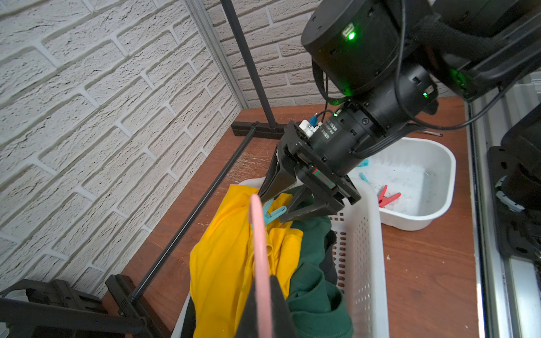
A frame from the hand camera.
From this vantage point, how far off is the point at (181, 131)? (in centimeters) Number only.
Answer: 65.5
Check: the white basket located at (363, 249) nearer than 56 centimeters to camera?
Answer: Yes
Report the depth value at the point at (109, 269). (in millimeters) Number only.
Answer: 530
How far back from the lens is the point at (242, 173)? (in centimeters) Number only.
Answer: 59.4
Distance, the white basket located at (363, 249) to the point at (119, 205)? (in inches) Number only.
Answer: 24.2
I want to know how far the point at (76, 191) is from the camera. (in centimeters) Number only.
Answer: 46.1
